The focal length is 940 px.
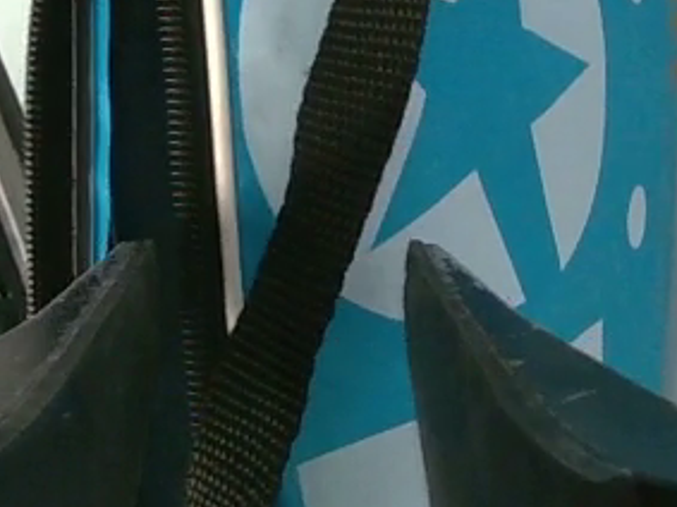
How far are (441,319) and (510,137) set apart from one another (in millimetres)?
91

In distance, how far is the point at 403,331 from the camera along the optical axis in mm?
166

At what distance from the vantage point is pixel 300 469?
147 mm

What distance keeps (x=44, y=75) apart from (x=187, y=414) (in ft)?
0.19

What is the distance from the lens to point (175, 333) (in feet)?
0.45

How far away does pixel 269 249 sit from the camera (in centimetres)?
13.6

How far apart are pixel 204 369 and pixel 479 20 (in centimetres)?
9.5

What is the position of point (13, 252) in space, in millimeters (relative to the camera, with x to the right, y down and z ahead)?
(-192, -1, 546)

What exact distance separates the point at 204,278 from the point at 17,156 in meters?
0.48

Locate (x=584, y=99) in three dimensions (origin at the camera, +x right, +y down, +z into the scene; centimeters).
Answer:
(6.0, -3.8, 23.0)

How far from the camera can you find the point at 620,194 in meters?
0.25

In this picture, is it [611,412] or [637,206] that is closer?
[611,412]

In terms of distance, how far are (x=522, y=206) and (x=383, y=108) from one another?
0.08 meters

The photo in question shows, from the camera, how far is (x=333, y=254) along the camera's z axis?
0.450ft

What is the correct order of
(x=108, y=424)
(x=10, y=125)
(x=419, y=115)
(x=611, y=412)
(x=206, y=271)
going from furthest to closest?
1. (x=10, y=125)
2. (x=419, y=115)
3. (x=206, y=271)
4. (x=108, y=424)
5. (x=611, y=412)

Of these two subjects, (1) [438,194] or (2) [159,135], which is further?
(1) [438,194]

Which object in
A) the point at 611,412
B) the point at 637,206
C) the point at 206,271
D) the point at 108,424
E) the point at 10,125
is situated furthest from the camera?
the point at 10,125

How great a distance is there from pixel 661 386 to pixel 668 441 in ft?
0.76

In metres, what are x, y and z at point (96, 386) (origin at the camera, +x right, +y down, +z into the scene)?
(-0.026, 0.014, 0.103)

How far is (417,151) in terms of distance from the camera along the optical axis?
174mm

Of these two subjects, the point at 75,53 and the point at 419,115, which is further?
the point at 419,115

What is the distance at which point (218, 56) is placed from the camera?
0.439 ft

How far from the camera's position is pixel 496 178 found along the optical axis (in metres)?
0.20
